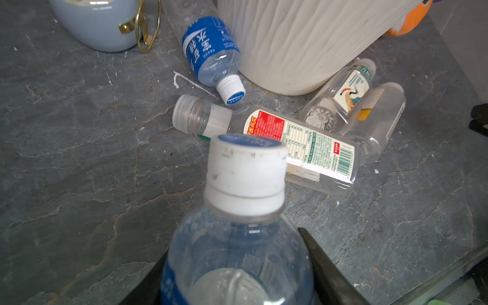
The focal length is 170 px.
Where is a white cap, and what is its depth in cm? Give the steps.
Pixel: (244, 187)
Endpoints: (207, 171), (284, 180)
Size in pixels = √((284 - 207)² + (180 - 171)²) = 78 px
Actual size ≈ 3.1 cm
Depth = focal length × actual size / size in pixels = 170 × 3.1 / 78 = 6.8 cm
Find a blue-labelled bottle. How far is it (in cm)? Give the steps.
Pixel: (211, 50)
Endpoints: (186, 58), (231, 36)
Size in pixels = √((231 - 186)² + (58 - 36)²) = 50 px
Actual size ≈ 5.9 cm
Depth = focal length × actual size / size in pixels = 170 × 5.9 / 50 = 20.1 cm
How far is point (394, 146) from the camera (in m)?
0.309
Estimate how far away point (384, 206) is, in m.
0.263
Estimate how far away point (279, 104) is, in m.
0.269
